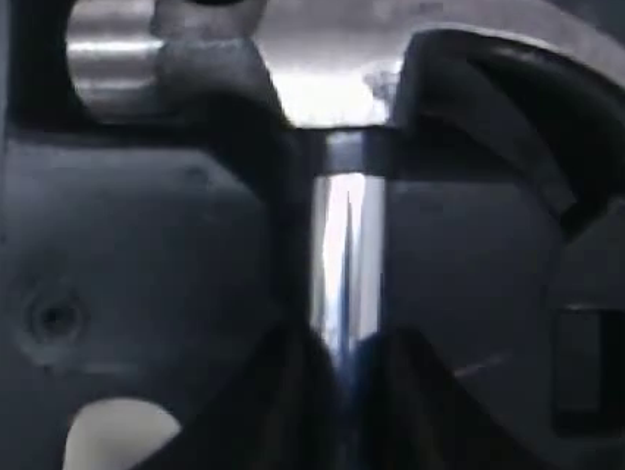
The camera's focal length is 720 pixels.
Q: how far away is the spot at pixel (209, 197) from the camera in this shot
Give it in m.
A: 0.132 m
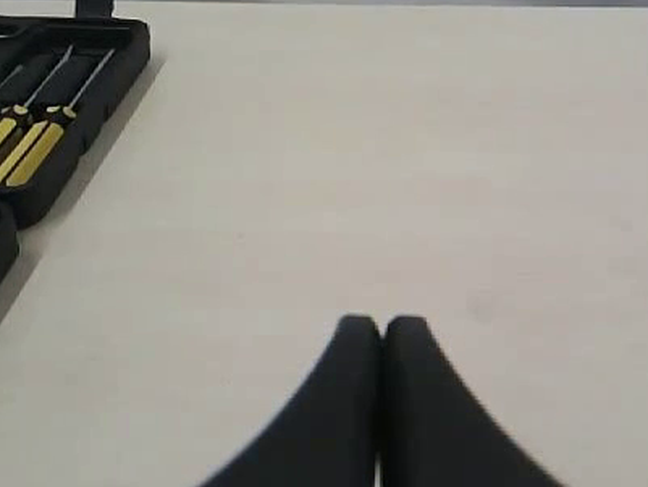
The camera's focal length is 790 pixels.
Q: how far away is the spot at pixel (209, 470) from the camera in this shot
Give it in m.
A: 0.309 m
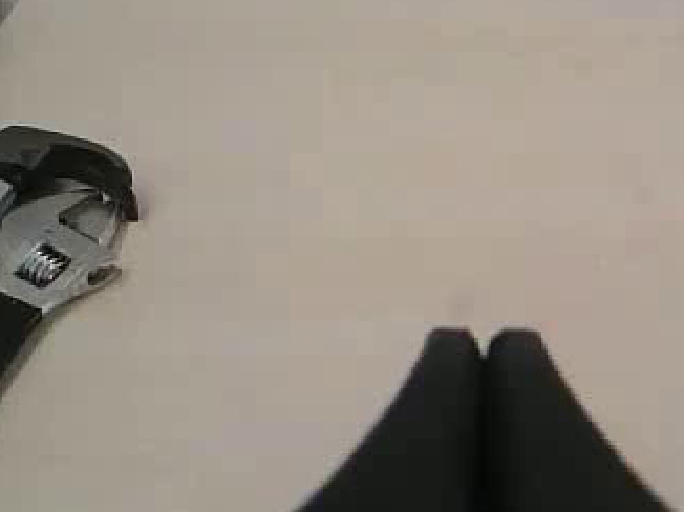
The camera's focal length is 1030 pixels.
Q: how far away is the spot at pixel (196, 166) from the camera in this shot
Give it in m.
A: 0.439 m
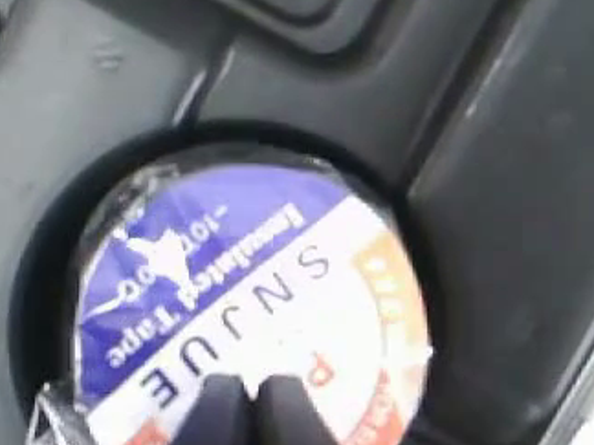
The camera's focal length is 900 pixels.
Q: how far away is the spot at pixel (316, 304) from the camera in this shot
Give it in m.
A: 0.125 m
